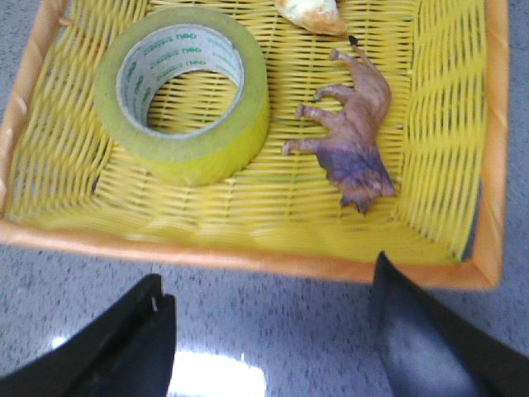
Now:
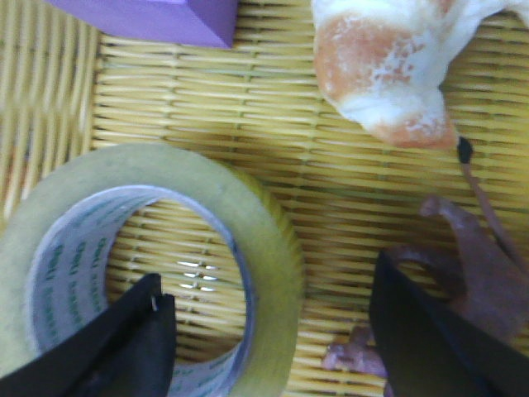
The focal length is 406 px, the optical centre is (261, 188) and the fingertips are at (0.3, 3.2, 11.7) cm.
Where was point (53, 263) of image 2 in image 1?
[130, 72]
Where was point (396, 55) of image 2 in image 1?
out of view
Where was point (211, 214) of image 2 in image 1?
[220, 34]
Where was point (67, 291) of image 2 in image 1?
[133, 97]
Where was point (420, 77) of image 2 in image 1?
out of view
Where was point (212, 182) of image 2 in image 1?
[221, 20]
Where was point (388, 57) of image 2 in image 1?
out of view
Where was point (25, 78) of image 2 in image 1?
out of view
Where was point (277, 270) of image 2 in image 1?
[255, 56]
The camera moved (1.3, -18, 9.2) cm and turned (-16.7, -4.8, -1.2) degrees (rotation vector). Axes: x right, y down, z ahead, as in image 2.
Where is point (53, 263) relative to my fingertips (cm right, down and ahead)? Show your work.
Match in image 1: (130, 72)
Lens distortion: small
Without the rotation = (130, 72) rotated by (16.7, 4.8, 1.2) degrees = (155, -70)
Disparity in y = -70 − 263 = -333 px
Pixels from centre = -70 − 188 = -258 px
Depth = (focal length × move down − pixels from centre × move ahead) ÷ disparity = (406 × (-18) − (-258) × 9.2) ÷ (-333) = (-7308 − (-2373.6)) ÷ (-333) = -4934.4 ÷ (-333) = 14.8 cm
Right of the camera = (x − centre x) × depth ÷ focal length = (53 − 261) × 14.8 ÷ 406 = -7.6 cm
Down from the camera = (y − centre y) × depth ÷ focal length = (263 − 188) × 14.8 ÷ 406 = 2.7 cm
From the fingertips = (right, down, depth) − fingertips = (-7.6, 2.7, 14.8) − (0.3, 3.2, 11.7) = (-7.9, -0.5, 3.1) cm
Between the fingers? no
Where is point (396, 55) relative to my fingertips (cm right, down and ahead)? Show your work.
Match in image 1: out of view, so can't triangulate
Depth ≈ 13.5 cm
Right of the camera = (x − centre x) × depth ÷ focal length = (396 − 261) × 13.5 ÷ 406 = 4.5 cm
Down from the camera = (y − centre y) × depth ÷ focal length = (55 − 188) × 13.5 ÷ 406 = -4.4 cm
From the fingertips = (right, down, depth) − fingertips = (4.5, -4.4, 13.5) − (0.3, 3.2, 11.7) = (4.2, -7.6, 1.8) cm
Between the fingers? no
